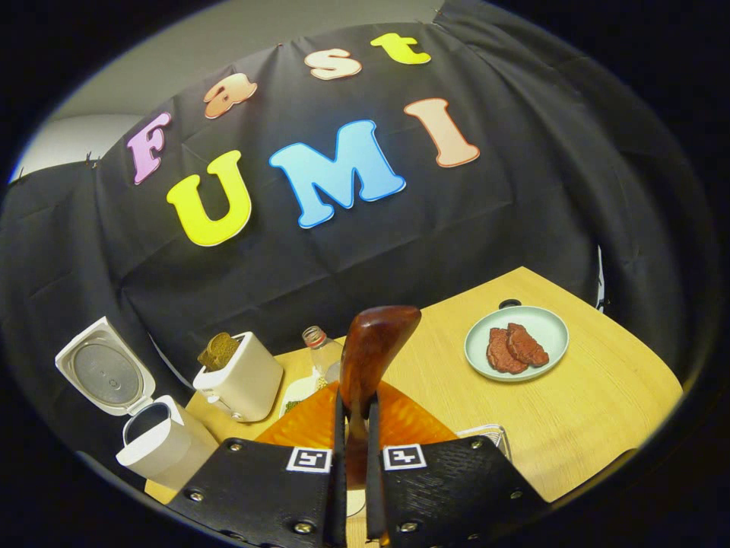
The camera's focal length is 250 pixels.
**Question:** does the point at 360,424 sit further than 0.2 m away from the lens
**Answer:** no

**Question:** The white toaster at 244,382 is how far from the camera?
**Answer:** about 0.445 m

**Question:** Which is further off, the pale green plate at 545,329 or the brown wooden spoon at 373,352?
**Answer:** the pale green plate

**Question:** What's the depth to the point at 296,156?
**Answer:** about 0.685 m

